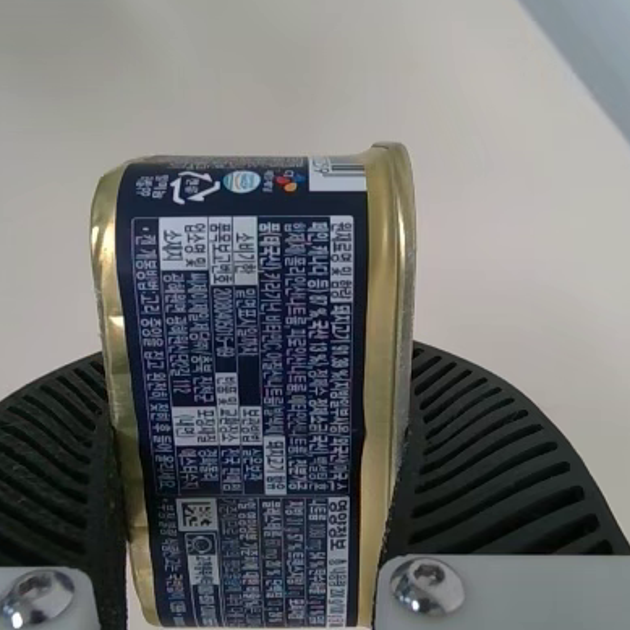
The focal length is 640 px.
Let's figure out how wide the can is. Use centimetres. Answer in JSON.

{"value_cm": 4.5}

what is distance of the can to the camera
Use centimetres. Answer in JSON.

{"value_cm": 8.9}

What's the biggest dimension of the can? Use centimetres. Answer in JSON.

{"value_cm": 7.7}

